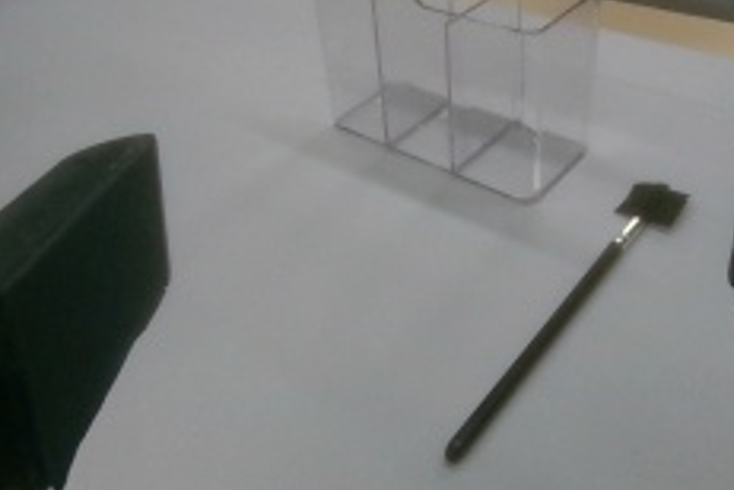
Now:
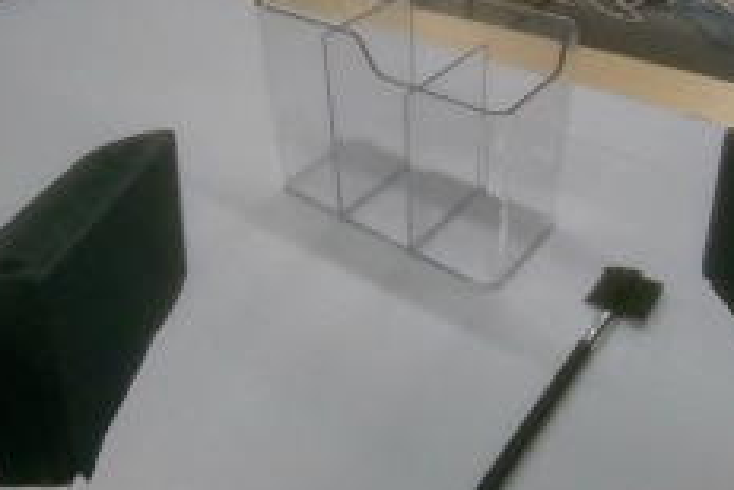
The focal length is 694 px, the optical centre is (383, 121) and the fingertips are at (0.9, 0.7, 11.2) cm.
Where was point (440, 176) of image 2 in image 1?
[479, 112]
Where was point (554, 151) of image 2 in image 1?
[586, 76]
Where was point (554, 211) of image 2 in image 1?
[586, 139]
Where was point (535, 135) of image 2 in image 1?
[567, 57]
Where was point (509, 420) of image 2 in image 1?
[545, 308]
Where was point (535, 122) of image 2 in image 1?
[567, 44]
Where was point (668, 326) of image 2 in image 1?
[693, 230]
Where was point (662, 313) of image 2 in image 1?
[687, 219]
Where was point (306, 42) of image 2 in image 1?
out of view
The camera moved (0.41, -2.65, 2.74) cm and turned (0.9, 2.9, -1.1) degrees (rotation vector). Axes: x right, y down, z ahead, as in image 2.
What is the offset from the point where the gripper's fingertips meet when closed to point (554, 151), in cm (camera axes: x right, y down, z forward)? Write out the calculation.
In image 1: (586, 76)
Lens distortion: small
With the camera's turn undone = (586, 76) rotated by (-0.9, -2.9, 1.1) degrees = (549, 91)
Shift in y = 91 - 151 = -60 px
Pixels from centre = 91 - 121 = -30 px
Depth = (focal length * move down - pixels from centre * move ahead) / shift = (694 * (-2.65) - (-30) * 2.74) / (-60) = (-1839.1 - (-82.2)) / (-60) = -1756.9 / (-60) = 29.3 cm
Right of the camera = (x - centre x) * depth / focal length = (554 - 383) * 29.3 / 694 = 7.2 cm
Down from the camera = (y - centre y) * depth / focal length = (151 - 121) * 29.3 / 694 = 1.3 cm
From the fingertips = (right, down, depth) - fingertips = (7.2, 1.3, 29.3) - (0.9, 0.7, 11.2) = (6.3, 0.6, 18.1) cm
Between the fingers? no
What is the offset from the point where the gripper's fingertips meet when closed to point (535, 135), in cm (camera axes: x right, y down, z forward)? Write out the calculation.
In image 1: (567, 57)
Lens distortion: small
With the camera's turn undone = (567, 57) rotated by (-0.9, -2.9, 1.1) degrees = (531, 72)
Shift in y = 72 - 135 = -63 px
Pixels from centre = 72 - 121 = -49 px
Depth = (focal length * move down - pixels from centre * move ahead) / shift = (694 * (-2.65) - (-49) * 2.74) / (-63) = (-1839.1 - (-134.26)) / (-63) = -1704.84 / (-63) = 27.1 cm
Right of the camera = (x - centre x) * depth / focal length = (535 - 383) * 27.1 / 694 = 5.9 cm
Down from the camera = (y - centre y) * depth / focal length = (135 - 121) * 27.1 / 694 = 0.5 cm
From the fingertips = (right, down, depth) - fingertips = (5.9, 0.5, 27.1) - (0.9, 0.7, 11.2) = (5.0, -0.2, 15.9) cm
Between the fingers? no
